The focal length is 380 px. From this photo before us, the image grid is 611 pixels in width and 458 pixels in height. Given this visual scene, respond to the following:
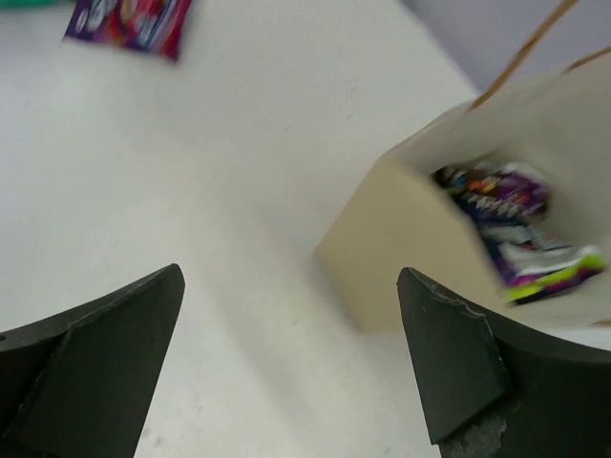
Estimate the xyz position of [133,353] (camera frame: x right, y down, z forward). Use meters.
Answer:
(-0.050, 0.034, 0.107)

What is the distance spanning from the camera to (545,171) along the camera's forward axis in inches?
12.64

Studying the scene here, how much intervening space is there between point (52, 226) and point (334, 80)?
423 millimetres

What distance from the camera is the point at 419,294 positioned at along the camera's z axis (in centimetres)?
12.5

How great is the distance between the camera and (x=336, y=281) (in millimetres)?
435

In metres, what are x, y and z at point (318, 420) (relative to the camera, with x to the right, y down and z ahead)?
(0.013, 0.200, 0.400)

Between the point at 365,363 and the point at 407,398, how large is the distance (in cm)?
6.0

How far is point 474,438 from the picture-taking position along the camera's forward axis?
8.5 centimetres

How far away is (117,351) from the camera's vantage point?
0.10 meters

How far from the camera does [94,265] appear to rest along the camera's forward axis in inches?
16.82

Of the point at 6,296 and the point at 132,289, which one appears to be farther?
the point at 6,296

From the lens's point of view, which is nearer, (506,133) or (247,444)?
(506,133)

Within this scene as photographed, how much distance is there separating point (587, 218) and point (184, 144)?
44.7 centimetres

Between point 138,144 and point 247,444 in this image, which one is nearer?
point 247,444

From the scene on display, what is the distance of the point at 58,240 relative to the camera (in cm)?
43.2

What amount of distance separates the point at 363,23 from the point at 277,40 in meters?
0.15

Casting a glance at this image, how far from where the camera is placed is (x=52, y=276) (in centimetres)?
41.8
